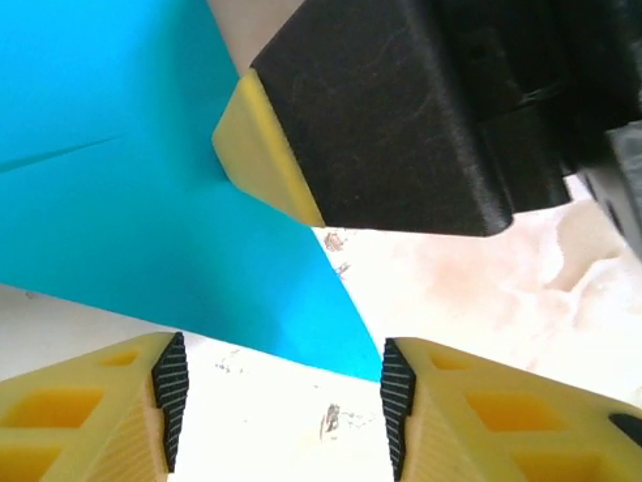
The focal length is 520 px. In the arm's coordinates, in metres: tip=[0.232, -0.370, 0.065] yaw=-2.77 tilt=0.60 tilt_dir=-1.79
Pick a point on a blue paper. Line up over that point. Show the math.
Blue paper: pixel (52, 71)
Where the gripper would land: (219, 302)
Gap right in the image ≈ -0.043 m
Gap up in the image ≈ 0.060 m
Image right, in the arm's axes = (cos(yaw), sin(yaw)) = (cos(-2.77), sin(-2.77)) = (-0.932, -0.363)
Image up, in the arm's axes = (-sin(yaw), cos(yaw)) = (0.363, -0.932)
Move = gap right * image right + gap up * image up = -0.043 * (-0.932, -0.363) + 0.060 * (0.363, -0.932) = (0.062, -0.040) m
New position = tip + move = (0.232, -0.370) + (0.062, -0.040) = (0.294, -0.410) m
Distance to move = sqrt(0.062^2 + (-0.040)^2) = 0.074 m
Lined up before moving (within 0.02 m)? 0.074 >= 0.02, so no
